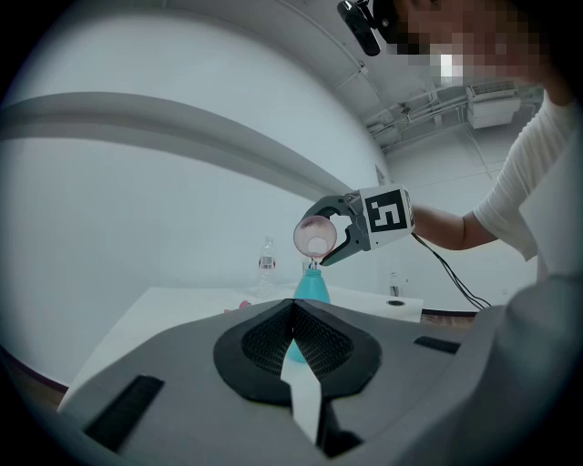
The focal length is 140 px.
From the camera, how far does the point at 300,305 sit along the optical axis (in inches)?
3.83

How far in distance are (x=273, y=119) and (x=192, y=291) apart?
2.974ft

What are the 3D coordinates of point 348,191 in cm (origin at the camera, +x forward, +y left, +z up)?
(111.0, -48.2, 35.7)

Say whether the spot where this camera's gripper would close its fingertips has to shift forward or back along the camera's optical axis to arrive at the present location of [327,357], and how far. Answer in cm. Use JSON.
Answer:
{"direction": "back", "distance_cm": 4.4}

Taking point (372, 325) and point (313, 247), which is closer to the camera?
point (372, 325)

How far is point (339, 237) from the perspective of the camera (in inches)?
44.91

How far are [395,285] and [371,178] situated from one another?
5.584 feet

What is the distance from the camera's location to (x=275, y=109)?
2.122 ft

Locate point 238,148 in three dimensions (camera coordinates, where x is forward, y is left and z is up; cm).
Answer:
(65.1, 29.3, 45.7)

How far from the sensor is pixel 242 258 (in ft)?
2.063

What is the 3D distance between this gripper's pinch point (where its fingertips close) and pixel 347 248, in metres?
0.166

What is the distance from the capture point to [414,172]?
1.834 m

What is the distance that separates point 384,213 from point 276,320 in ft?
0.609

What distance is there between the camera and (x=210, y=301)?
36.3 centimetres

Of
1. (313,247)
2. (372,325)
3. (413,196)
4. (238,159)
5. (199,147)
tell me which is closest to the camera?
(372,325)

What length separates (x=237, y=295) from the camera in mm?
462

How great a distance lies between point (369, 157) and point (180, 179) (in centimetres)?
199.9

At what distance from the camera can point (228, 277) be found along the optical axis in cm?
57.6

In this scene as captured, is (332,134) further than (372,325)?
Yes

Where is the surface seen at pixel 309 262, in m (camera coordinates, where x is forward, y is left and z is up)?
(0.585, -0.073, -0.129)

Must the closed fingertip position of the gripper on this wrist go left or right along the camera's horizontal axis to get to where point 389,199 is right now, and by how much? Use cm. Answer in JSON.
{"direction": "right", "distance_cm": 12.3}

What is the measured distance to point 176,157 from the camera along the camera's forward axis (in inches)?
18.26

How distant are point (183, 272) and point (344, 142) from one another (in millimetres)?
1550

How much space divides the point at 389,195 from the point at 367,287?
1.644 meters

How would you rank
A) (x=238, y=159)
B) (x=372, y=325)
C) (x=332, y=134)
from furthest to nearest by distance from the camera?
1. (x=332, y=134)
2. (x=238, y=159)
3. (x=372, y=325)

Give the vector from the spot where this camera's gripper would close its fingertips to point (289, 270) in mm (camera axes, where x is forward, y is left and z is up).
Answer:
(680, 26, -169)

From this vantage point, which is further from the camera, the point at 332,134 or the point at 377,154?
the point at 377,154
